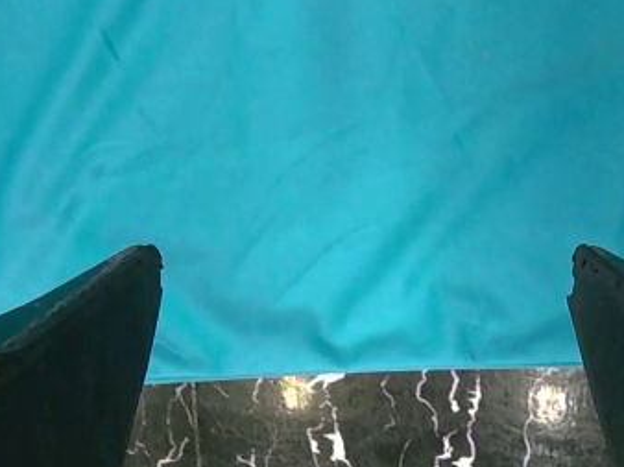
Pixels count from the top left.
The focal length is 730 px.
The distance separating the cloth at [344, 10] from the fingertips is 0.20 m.
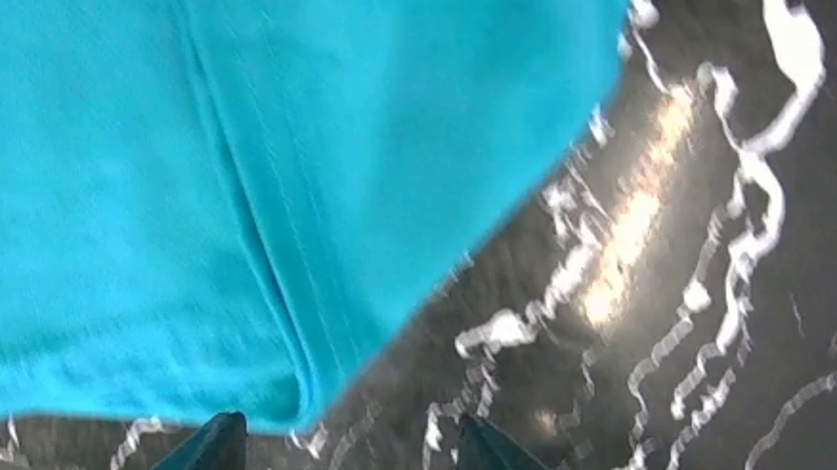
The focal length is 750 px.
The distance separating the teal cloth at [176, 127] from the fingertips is 0.09 m.
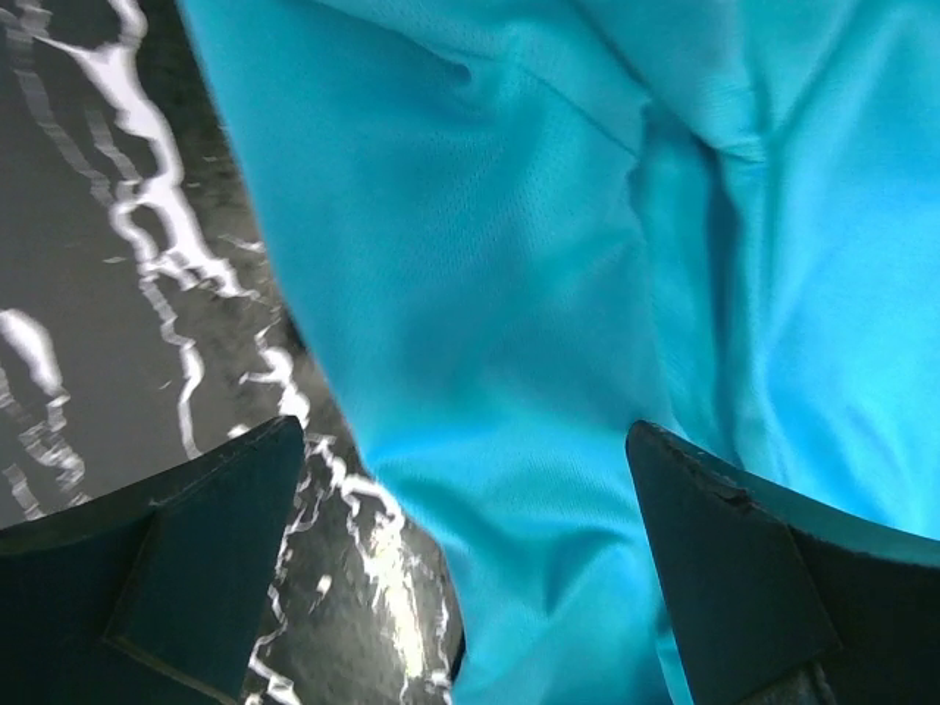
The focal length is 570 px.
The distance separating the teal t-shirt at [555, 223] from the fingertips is 0.06 m.
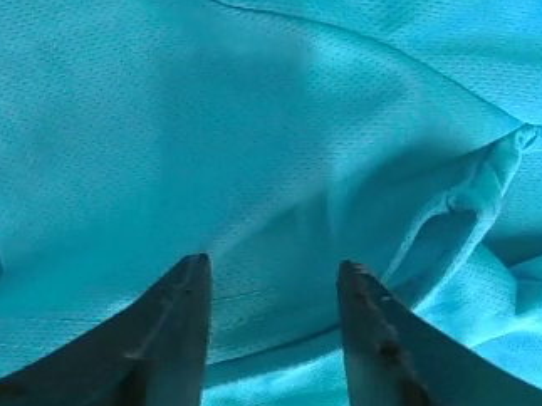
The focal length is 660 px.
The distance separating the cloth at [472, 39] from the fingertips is 0.07 m.
